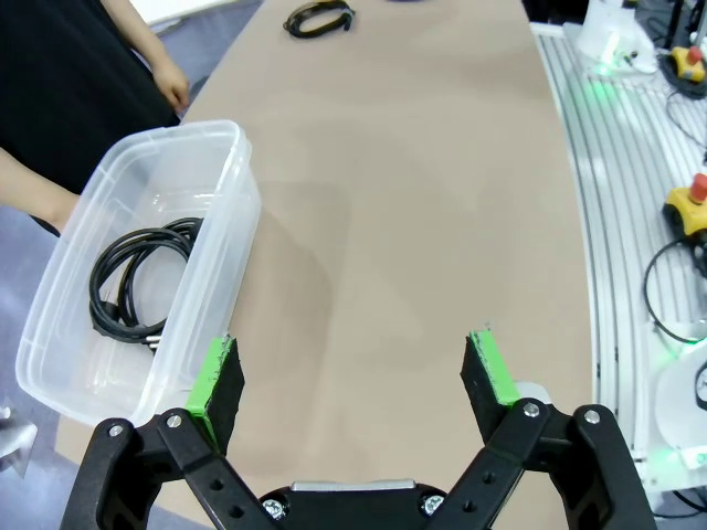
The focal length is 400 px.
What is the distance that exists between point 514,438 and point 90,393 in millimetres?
463

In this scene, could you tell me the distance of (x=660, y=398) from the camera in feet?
1.316

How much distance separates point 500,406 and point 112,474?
10.3cm

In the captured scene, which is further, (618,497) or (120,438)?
(120,438)

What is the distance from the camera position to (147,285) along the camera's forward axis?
1.467ft

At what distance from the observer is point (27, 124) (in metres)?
0.444

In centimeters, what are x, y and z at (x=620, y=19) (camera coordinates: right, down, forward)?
(59.0, -55.7, 60.9)

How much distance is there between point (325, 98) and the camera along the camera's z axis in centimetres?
56.7

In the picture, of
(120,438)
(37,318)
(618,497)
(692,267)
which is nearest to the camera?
(618,497)

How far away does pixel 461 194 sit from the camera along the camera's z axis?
0.444m

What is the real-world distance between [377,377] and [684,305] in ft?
1.639

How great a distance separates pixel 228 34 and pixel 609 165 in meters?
2.138

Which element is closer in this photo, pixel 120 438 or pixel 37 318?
pixel 120 438

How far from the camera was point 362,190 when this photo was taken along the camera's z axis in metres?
0.470

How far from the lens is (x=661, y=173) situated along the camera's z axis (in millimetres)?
576

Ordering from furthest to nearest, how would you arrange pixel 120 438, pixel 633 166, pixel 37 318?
pixel 633 166, pixel 37 318, pixel 120 438

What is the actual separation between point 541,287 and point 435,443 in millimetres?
187

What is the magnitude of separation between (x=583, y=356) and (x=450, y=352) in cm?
13.4

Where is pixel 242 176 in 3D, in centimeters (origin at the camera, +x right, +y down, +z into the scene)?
(-11.2, -9.7, 39.0)

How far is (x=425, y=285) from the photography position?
40.0cm

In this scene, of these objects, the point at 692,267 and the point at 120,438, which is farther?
the point at 692,267

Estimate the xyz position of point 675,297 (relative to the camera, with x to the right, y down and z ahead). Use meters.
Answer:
(0.497, 0.040, 0.472)

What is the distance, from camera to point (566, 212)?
1.346ft
